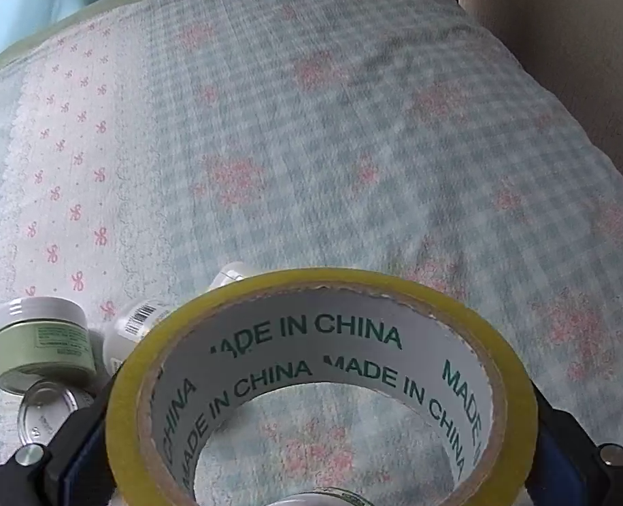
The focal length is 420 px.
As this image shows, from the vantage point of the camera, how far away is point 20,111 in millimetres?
377

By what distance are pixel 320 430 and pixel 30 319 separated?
6.89 inches

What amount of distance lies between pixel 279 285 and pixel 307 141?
0.672ft

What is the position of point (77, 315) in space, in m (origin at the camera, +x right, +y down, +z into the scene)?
(-0.143, 0.039, 0.226)

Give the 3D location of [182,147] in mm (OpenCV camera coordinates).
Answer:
(-100, -81, 307)

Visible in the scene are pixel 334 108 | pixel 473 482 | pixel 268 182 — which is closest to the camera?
pixel 473 482

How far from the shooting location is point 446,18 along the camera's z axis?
1.173 feet

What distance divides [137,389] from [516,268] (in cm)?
21.7

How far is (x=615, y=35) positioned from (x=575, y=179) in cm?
24.5

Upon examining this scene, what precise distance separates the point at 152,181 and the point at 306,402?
0.197 meters

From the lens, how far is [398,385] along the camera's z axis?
0.117 metres

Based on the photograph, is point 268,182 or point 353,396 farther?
point 268,182

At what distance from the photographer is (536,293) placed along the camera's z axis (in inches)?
8.65

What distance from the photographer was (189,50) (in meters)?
0.367

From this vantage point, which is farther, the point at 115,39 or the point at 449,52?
the point at 115,39

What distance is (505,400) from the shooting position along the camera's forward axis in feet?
0.264

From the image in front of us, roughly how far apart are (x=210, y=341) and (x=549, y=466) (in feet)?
0.284

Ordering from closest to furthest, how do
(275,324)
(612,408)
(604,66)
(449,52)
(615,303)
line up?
(275,324), (612,408), (615,303), (449,52), (604,66)

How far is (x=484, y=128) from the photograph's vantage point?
28.1 cm

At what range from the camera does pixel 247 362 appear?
0.372 feet

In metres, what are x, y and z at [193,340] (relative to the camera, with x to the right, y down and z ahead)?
(-0.029, 0.022, 0.099)

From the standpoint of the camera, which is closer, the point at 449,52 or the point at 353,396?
the point at 353,396

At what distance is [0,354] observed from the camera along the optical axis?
187mm
